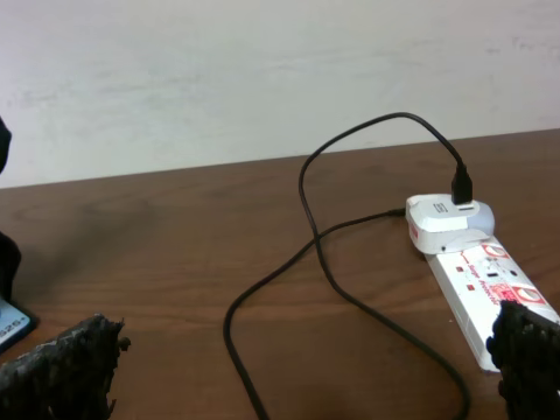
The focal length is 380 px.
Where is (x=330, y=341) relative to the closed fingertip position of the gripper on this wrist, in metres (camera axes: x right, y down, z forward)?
(0.037, 0.069, 0.201)

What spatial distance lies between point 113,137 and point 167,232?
229 millimetres

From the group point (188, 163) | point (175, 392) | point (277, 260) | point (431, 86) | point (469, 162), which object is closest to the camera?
point (175, 392)

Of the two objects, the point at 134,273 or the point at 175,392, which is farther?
the point at 134,273

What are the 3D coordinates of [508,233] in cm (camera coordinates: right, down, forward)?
(23.2, 2.4, 37.5)

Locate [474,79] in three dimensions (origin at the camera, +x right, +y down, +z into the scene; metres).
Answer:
(0.285, -0.191, 0.541)

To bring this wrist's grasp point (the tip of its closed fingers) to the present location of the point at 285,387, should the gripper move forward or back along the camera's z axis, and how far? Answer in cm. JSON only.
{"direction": "forward", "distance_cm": 17.4}

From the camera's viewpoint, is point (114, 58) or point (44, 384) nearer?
point (44, 384)

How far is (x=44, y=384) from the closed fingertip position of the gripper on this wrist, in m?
0.052

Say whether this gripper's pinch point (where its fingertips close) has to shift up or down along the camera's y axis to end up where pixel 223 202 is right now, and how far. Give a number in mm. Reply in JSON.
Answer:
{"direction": "up", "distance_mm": 45}

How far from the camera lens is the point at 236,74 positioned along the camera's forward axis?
0.548 m

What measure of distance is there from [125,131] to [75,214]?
0.146 meters

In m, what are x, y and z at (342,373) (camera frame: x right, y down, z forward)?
(0.045, 0.118, 0.271)

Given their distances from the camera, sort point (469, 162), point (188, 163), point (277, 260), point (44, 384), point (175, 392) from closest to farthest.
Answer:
point (44, 384)
point (175, 392)
point (277, 260)
point (469, 162)
point (188, 163)

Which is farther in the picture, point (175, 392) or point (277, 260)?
point (277, 260)

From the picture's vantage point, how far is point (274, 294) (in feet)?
1.152

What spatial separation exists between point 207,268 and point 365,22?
1.273 ft

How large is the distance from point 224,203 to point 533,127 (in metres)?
0.488

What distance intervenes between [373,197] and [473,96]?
0.804 feet

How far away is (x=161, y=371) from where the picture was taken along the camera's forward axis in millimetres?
297

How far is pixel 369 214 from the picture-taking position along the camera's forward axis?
0.441 metres

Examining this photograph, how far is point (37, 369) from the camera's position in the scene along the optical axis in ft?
0.235

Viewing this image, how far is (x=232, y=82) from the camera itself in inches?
21.79

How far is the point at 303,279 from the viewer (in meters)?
0.362

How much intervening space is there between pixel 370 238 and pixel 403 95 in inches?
10.60

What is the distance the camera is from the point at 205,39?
20.69 inches

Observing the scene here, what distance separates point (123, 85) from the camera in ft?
1.840
